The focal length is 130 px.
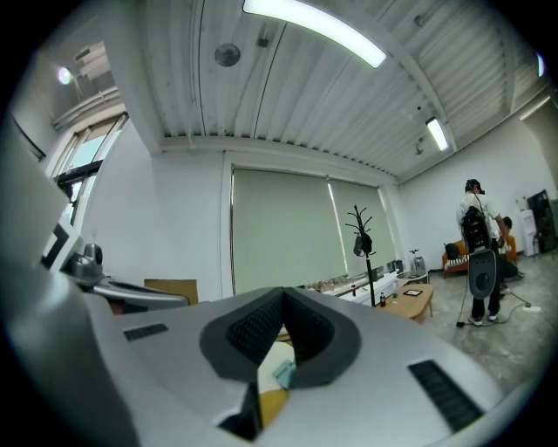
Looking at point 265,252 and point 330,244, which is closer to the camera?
point 265,252

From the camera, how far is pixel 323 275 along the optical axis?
1839mm

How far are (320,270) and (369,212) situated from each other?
1749 mm

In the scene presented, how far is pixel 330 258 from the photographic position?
1947mm

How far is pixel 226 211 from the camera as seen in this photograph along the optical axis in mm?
1469

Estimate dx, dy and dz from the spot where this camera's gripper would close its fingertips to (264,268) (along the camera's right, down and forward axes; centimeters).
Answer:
(-23.1, 49.1, 151.1)

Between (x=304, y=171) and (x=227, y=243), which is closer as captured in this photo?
(x=227, y=243)

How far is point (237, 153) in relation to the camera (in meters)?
1.762

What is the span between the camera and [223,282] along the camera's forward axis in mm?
1245

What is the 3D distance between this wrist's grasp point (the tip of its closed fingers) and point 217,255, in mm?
1433

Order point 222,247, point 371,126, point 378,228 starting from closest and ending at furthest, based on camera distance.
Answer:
point 222,247
point 371,126
point 378,228

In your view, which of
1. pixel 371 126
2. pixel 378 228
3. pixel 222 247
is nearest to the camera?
pixel 222 247

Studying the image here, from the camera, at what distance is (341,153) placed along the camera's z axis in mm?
2241

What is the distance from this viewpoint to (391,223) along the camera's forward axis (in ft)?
8.707

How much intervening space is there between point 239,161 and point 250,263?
1.450 metres

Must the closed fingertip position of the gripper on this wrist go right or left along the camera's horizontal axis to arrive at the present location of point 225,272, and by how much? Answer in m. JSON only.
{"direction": "left", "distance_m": 0.604}

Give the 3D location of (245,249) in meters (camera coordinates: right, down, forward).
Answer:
(-0.480, 0.299, 1.616)

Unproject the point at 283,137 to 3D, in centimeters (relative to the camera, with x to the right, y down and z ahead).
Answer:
(0.7, -138.1, 183.7)

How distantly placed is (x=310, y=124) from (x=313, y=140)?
12.52 inches

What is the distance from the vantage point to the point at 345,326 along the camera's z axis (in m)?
0.051

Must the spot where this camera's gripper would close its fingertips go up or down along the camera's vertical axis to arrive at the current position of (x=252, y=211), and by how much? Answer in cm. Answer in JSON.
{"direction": "up", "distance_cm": 24.4}

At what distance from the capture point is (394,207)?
266.2 cm

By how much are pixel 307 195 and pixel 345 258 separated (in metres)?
1.239

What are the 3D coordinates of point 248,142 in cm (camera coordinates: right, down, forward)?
(-51.4, -123.9, 174.5)

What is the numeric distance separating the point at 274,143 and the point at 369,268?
229.1 centimetres

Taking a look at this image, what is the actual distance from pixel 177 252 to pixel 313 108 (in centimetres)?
241.3

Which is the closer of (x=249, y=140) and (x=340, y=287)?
(x=249, y=140)
